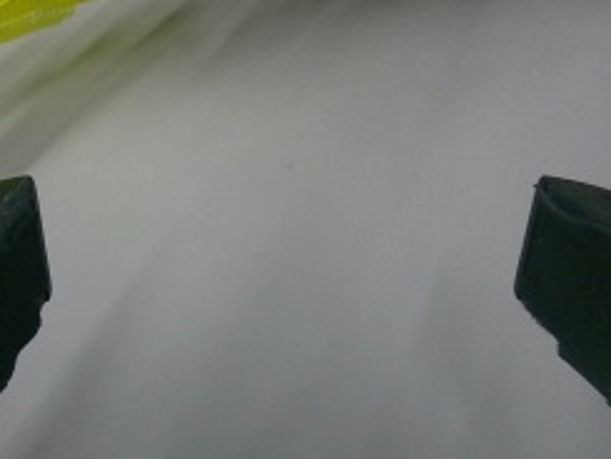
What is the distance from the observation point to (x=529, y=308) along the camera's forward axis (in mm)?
95

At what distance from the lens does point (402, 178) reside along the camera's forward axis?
0.178 meters

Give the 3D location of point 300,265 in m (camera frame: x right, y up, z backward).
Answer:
(-0.002, -0.011, -0.160)

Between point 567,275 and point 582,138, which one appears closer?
point 567,275

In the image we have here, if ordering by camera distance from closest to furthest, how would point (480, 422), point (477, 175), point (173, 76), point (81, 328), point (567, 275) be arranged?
point (567, 275) → point (480, 422) → point (81, 328) → point (477, 175) → point (173, 76)

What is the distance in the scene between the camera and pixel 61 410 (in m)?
0.137

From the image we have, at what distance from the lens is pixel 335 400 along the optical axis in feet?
0.436

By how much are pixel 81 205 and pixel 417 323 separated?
0.398ft

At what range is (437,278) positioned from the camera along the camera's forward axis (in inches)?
6.02

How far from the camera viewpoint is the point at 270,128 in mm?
202

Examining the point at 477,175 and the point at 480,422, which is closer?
the point at 480,422

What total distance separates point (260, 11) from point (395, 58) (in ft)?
0.257

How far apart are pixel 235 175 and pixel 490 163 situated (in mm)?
83

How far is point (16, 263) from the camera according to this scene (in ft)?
0.267

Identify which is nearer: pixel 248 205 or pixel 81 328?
pixel 81 328

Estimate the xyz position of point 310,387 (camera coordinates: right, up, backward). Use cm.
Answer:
(0.1, -3.9, -13.6)

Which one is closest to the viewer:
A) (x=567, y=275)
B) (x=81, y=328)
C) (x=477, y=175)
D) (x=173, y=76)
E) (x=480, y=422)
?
(x=567, y=275)

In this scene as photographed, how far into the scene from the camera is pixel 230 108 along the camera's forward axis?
8.39 inches

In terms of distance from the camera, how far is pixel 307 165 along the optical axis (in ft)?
0.614

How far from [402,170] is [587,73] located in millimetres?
80

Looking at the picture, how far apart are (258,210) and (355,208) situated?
0.031 metres

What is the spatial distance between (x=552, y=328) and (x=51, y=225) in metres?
0.158

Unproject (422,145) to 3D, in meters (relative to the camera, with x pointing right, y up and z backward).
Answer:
(0.039, 0.028, -0.187)
